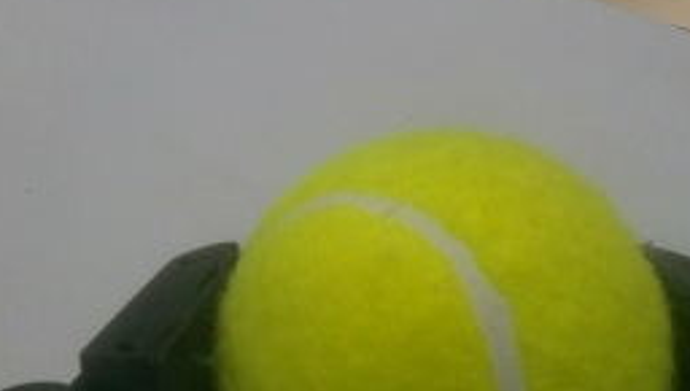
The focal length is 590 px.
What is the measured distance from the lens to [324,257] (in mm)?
71

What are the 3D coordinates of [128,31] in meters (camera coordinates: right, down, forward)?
(-0.098, -0.074, 0.279)

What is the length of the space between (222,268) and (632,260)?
0.192 feet

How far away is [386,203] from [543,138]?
6.70 inches

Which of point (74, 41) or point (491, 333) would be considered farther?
point (74, 41)

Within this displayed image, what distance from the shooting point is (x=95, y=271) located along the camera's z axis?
0.626 feet

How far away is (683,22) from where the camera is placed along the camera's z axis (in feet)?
1.00

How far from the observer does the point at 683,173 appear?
8.28 inches

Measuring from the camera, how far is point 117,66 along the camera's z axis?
261mm

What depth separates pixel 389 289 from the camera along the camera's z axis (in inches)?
2.61

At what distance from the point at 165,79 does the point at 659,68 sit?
0.693ft

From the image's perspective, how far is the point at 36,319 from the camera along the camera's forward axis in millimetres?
180

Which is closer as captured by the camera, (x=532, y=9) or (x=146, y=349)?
(x=146, y=349)

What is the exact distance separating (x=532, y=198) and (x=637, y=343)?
23 mm

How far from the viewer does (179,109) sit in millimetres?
241

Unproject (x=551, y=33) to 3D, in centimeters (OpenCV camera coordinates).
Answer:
(9.5, -7.4, 26.9)

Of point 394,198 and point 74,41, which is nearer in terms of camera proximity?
point 394,198

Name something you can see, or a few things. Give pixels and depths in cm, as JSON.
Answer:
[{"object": "tennis ball", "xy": [443, 349], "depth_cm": 6.4}]
